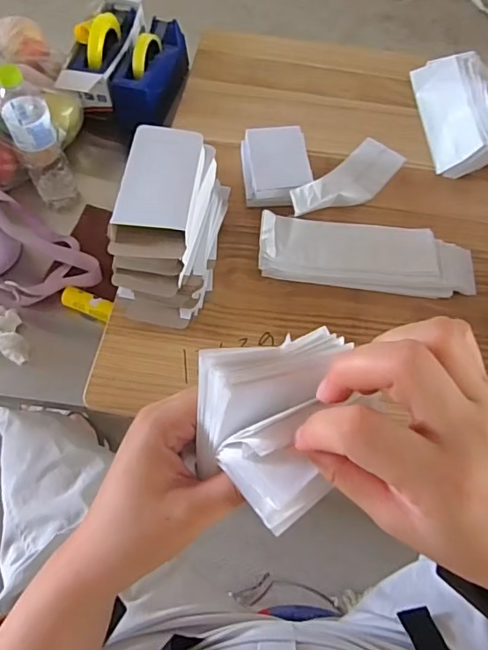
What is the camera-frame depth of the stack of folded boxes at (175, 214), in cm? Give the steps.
Edges: (182, 129), (146, 323)
True size parallel to the image plane ≈ 25.9 cm
Size in pixels = sqrt((182 - 146)^2 + (323 - 129)^2) = 197 px
Focal length ≈ 500 px
Depth = focal length * true size / size in pixels = 500 * 25.9 / 197 = 65.7 cm
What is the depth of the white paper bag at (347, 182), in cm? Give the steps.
Edges: (297, 217), (394, 150)
True size parallel to the image plane ≈ 18.4 cm
Size in pixels = sqrt((394 - 297)^2 + (217 - 150)^2) = 118 px
Depth = focal length * true size / size in pixels = 500 * 18.4 / 118 = 78.0 cm
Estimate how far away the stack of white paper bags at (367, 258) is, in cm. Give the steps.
Edges: (258, 243), (473, 270)
True size parallel to the image plane ≈ 31.0 cm
Size in pixels = sqrt((473 - 258)^2 + (270 - 243)^2) = 217 px
Depth = focal length * true size / size in pixels = 500 * 31.0 / 217 = 71.4 cm
